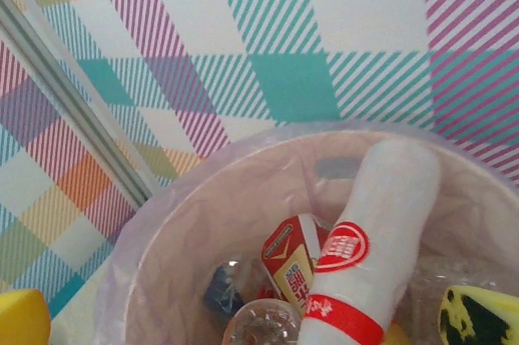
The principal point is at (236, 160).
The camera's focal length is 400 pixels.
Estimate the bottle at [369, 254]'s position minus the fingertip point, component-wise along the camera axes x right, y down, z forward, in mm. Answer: (73, 18, 127)
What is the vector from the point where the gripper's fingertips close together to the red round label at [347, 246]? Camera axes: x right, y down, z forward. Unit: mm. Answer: (63, 15, 135)
